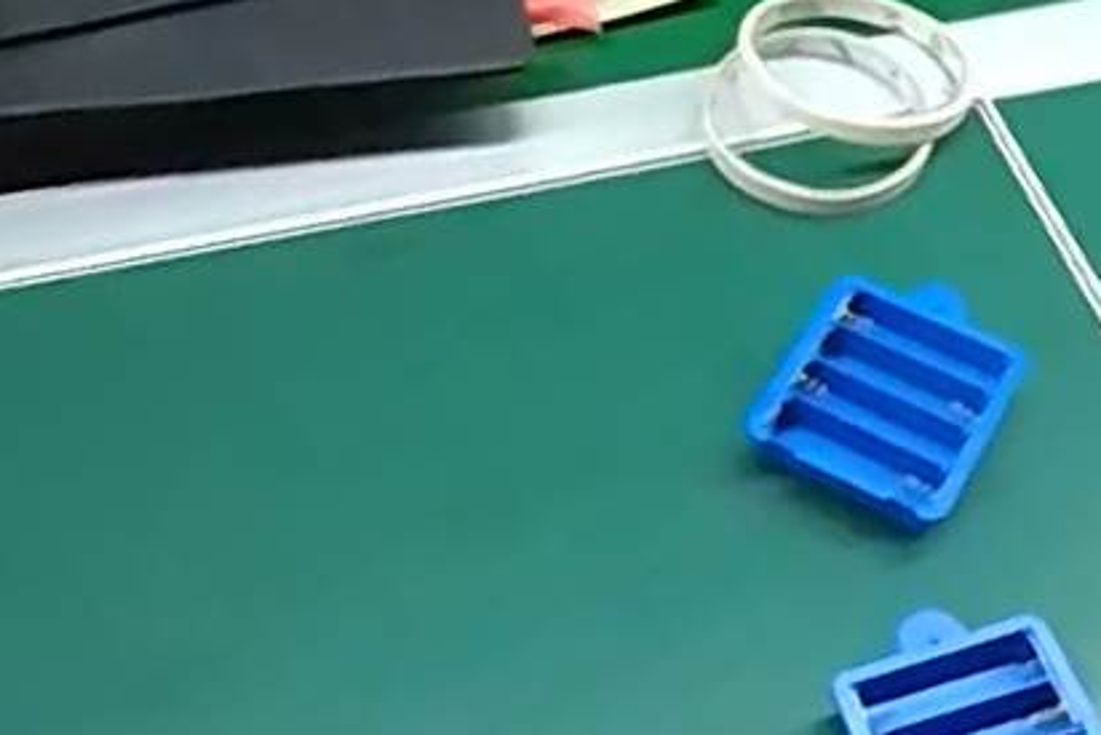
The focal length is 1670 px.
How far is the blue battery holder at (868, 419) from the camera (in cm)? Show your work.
Edge pixels: (934, 292), (826, 489)
Real size ~ 7.0 cm
Apparent size = sqrt((934 - 826)**2 + (489 - 292)**2) = 225 px
Depth = focal length * real size / apparent size = 1670 * 7.0 / 225 = 52.0 cm
